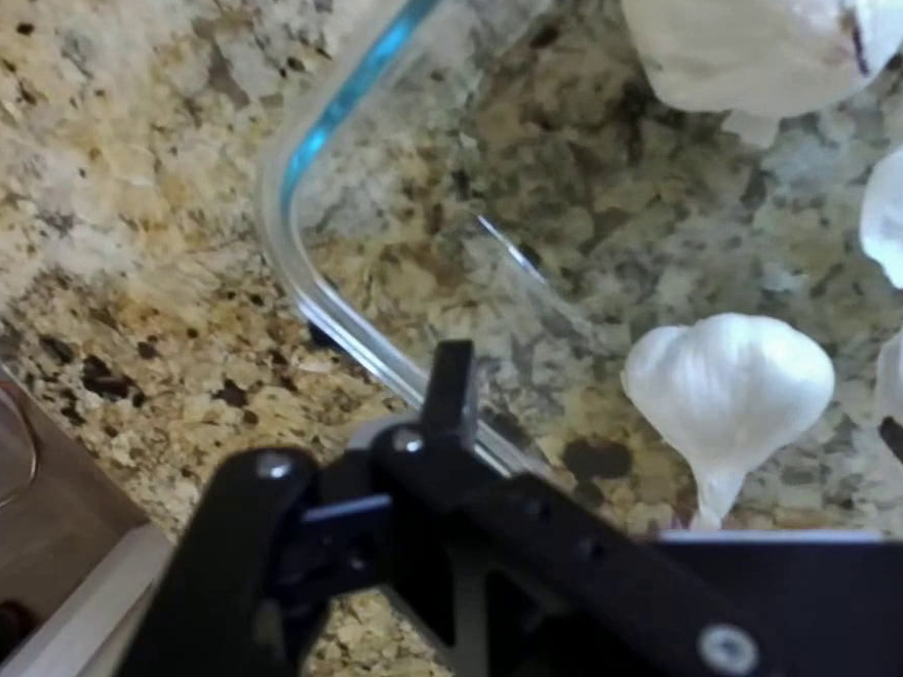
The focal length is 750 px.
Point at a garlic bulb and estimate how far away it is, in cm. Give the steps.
Pixel: (772, 18)
Edge pixels: (634, 42), (902, 42)
Size in the image = 902 - 634 = 268 px
True size: about 5.3 cm
Distance = focal length * true size / size in the image = 750 * 5.3 / 268 = 14.8 cm
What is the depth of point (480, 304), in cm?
23.0
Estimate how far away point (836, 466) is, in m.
0.234
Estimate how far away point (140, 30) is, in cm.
20.9
